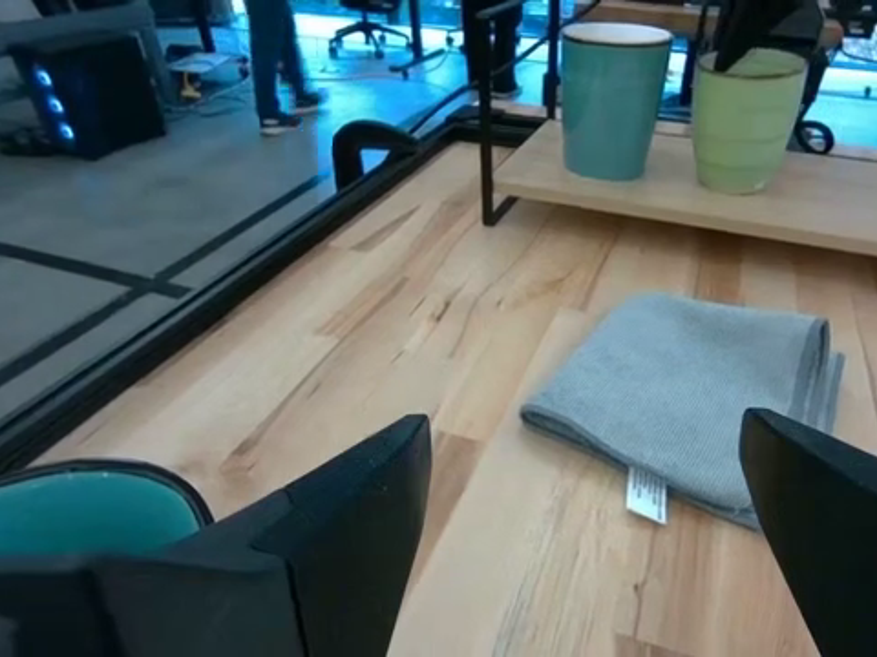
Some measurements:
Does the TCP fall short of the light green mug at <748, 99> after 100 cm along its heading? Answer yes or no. No.
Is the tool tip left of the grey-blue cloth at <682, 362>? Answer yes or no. Yes.
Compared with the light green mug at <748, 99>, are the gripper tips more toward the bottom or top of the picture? Bottom.
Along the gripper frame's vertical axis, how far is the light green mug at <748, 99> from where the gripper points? 7.2 cm up.
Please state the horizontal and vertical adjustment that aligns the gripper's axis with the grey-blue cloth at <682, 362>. 8.6 cm right and 8.9 cm down.
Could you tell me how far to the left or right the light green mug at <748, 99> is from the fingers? 16.2 cm right.
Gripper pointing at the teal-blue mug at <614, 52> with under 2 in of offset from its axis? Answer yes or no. No.
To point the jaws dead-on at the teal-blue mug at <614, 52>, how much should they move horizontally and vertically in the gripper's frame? 5.6 cm right and 10.6 cm up.
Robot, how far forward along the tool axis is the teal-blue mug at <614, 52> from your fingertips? Approx. 41.5 cm.
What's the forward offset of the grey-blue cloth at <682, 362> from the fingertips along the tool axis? Approx. 25.1 cm.
